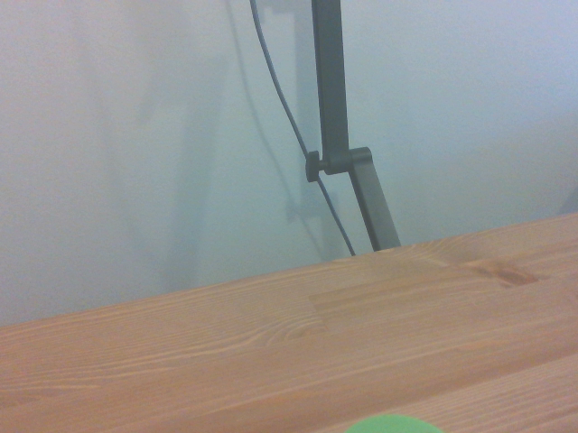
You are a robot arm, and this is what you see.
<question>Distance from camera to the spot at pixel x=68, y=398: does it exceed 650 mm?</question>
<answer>No</answer>
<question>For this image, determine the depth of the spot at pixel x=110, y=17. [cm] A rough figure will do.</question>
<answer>59</answer>
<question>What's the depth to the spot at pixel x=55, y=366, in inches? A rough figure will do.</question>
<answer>15</answer>
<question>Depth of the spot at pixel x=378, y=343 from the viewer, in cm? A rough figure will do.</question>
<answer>39</answer>
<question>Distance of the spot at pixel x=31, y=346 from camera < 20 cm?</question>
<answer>No</answer>
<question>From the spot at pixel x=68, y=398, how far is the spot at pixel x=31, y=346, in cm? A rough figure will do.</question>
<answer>6</answer>
